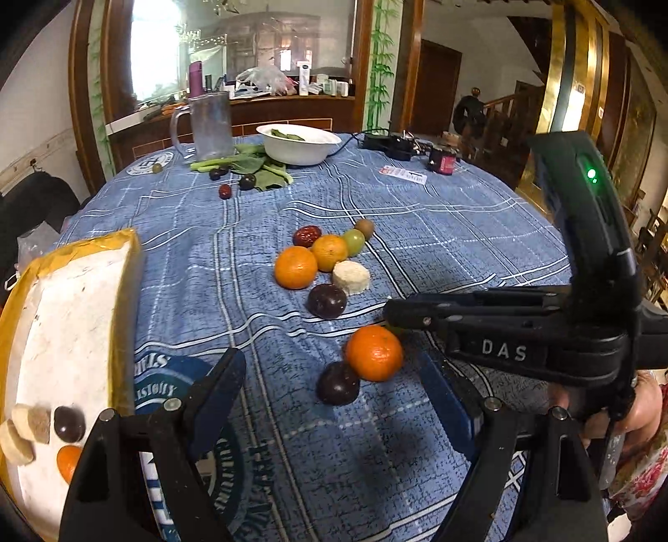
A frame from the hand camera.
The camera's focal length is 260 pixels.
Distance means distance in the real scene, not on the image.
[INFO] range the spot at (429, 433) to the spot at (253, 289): 6.5 in
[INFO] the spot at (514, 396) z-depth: 5.5 in
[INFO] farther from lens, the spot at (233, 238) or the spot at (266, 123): The spot at (266, 123)
